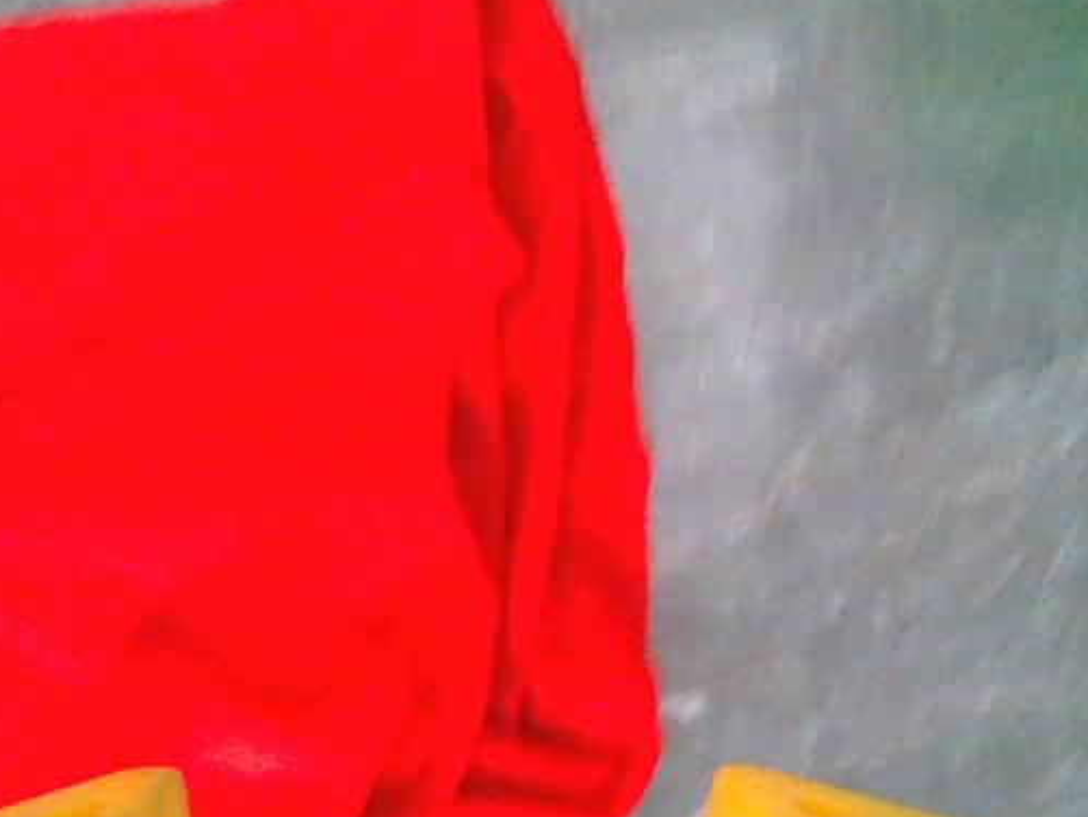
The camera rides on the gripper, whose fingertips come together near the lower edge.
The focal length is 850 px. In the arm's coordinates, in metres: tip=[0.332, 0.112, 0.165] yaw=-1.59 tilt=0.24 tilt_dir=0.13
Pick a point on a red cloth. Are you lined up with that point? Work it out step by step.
Red cloth: at (191, 412)
Where the gripper would land: (464, 507)
Offset right in the image ≈ -0.073 m
Offset up in the image ≈ 0.026 m
Image right, in the arm's axes = (cos(yaw), sin(yaw)) = (cos(-1.59), sin(-1.59)) = (-0.019, -1.000)
Image up, in the arm's axes = (-sin(yaw), cos(yaw)) = (1.000, -0.019)
Move = offset right * image right + offset up * image up = -0.073 * (-0.019, -1.000) + 0.026 * (1.000, -0.019) = (0.027, 0.073) m
Goal = tip + move = (0.332, 0.112) + (0.027, 0.073) = (0.359, 0.185) m
Length of the move = sqrt(0.027^2 + 0.073^2) = 0.078 m
Lined up (within 0.02 m)? 0.078 >= 0.02, so no
